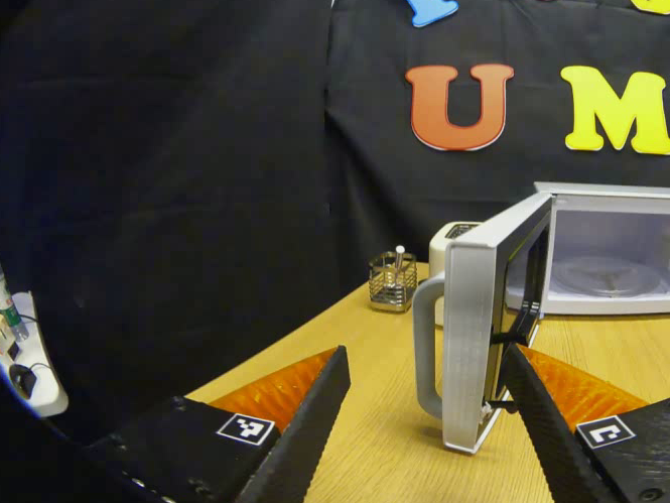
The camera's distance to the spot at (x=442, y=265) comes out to 468 millimeters.
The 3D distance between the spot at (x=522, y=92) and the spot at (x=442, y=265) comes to 680 millimeters.
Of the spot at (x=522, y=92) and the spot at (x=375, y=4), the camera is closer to the spot at (x=522, y=92).
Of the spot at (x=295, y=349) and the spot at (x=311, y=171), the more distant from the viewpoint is the spot at (x=311, y=171).
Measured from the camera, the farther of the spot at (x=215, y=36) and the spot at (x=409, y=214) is the spot at (x=409, y=214).
